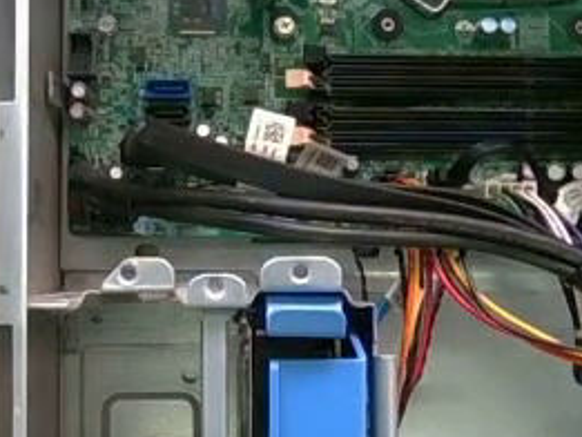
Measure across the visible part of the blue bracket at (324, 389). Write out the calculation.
Physical span: about 2.1 cm
Endpoints: (268, 391), (368, 388)
Span in pixels = sqrt((368 - 268)^2 + (391 - 388)^2) = 100 px
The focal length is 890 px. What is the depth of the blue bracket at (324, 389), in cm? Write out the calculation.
Depth = focal length * physical span / span in pixels = 890 * 2.1 / 100 = 18.7 cm
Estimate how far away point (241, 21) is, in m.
0.331
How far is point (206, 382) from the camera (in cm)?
19.0
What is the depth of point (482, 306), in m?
0.263
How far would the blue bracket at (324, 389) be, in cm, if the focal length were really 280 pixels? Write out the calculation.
Depth = focal length * physical span / span in pixels = 280 * 2.1 / 100 = 5.9 cm
